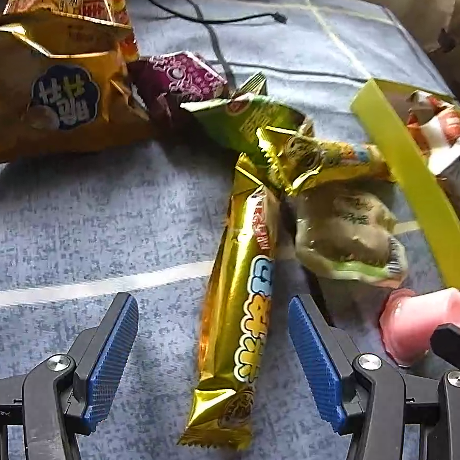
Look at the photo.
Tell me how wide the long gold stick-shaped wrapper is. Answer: I'd estimate 3 cm.
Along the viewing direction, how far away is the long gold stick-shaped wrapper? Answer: 12 cm or so.
